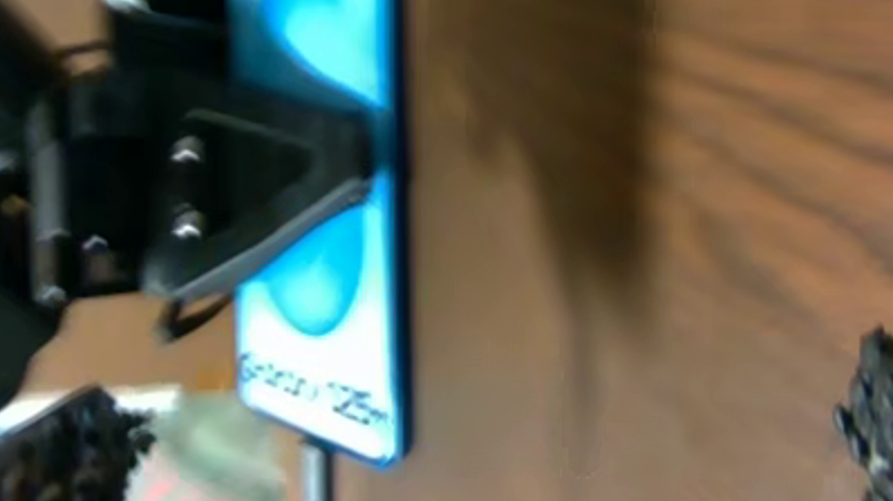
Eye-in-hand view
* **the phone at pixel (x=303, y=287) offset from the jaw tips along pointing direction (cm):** 9.8
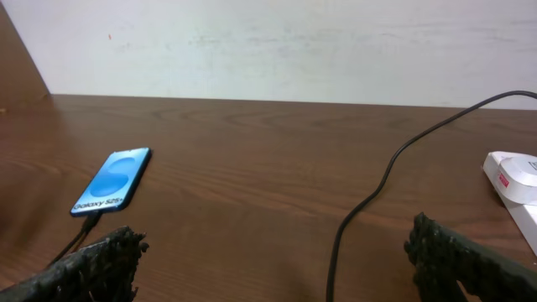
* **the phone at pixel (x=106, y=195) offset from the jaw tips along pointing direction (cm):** 25.0
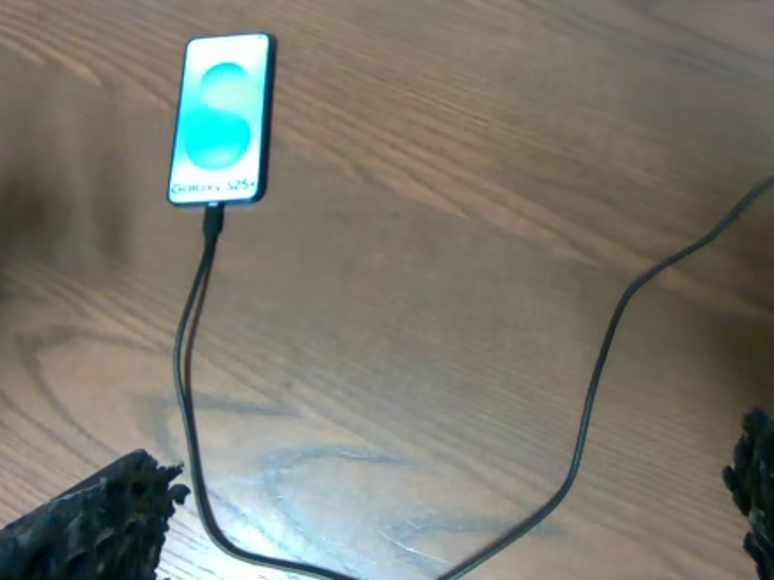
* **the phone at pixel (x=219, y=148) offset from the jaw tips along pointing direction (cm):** 37.9
